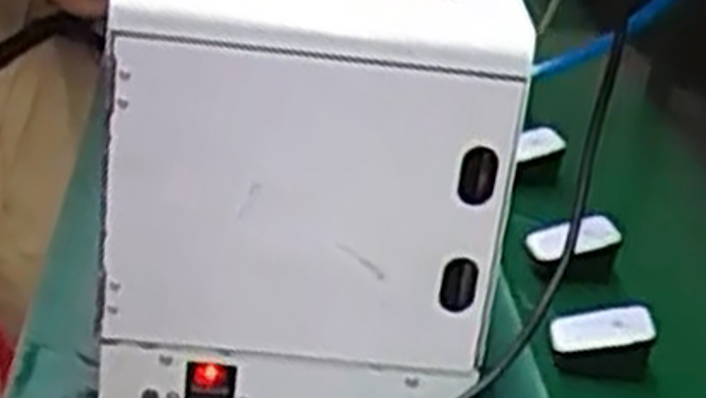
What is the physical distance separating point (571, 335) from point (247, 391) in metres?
0.284

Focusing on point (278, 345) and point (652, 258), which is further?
point (652, 258)

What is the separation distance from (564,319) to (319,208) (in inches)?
11.61

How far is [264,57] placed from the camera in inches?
26.67

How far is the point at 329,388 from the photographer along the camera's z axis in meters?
0.758

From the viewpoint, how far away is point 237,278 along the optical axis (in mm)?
734

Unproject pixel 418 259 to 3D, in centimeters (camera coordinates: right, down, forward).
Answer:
(3.5, 3.3, 72.8)

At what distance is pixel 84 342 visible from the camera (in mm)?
881

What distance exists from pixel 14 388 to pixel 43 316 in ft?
0.221

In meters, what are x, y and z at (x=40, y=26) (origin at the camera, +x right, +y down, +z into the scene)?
(-0.321, -0.177, 1.414)

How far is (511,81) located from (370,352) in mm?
174

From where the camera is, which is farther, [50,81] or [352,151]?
[50,81]

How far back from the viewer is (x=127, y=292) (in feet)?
2.404

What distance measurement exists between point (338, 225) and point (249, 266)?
2.12 inches

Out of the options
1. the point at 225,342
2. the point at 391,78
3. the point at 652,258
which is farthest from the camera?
the point at 652,258

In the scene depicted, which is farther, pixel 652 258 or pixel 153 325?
pixel 652 258

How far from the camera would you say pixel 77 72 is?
55.94 inches

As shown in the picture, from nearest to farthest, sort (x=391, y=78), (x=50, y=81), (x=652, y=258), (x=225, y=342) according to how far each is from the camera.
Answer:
(x=391, y=78) → (x=225, y=342) → (x=50, y=81) → (x=652, y=258)

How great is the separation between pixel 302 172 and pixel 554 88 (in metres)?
0.544

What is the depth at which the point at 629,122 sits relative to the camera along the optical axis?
6.140 feet

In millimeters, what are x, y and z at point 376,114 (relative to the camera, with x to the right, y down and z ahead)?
(12, -43, 688)

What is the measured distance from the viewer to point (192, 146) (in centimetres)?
70.6

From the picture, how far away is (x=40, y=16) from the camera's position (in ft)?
4.625
